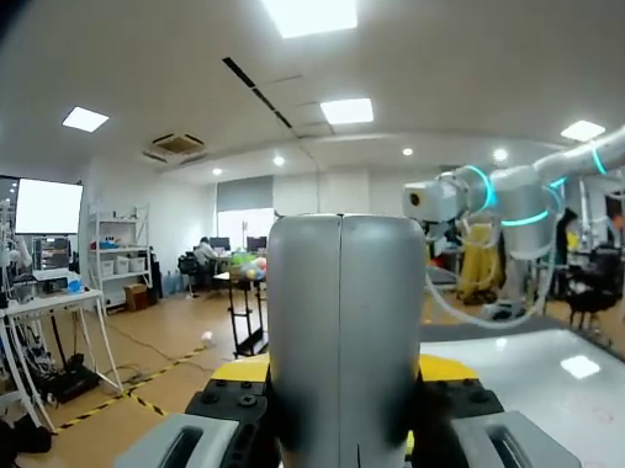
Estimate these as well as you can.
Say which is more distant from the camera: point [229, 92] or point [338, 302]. point [229, 92]
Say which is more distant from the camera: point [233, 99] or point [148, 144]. point [148, 144]
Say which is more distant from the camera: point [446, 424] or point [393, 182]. point [393, 182]
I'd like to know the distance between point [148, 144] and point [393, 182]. ~4.42 m
